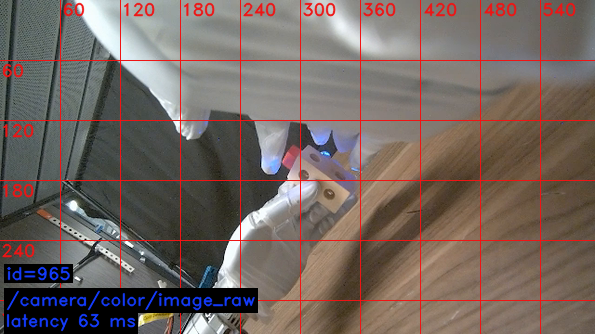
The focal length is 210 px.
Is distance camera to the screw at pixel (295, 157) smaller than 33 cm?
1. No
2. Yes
2
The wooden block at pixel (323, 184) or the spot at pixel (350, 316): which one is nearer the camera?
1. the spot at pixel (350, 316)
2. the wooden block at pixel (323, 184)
2
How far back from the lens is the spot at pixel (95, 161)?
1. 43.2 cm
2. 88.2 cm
2
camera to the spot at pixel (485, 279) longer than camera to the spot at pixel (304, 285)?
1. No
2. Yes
1
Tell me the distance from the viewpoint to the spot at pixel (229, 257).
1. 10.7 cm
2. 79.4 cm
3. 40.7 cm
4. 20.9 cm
4
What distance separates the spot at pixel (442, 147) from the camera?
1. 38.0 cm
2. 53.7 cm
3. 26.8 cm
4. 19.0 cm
3
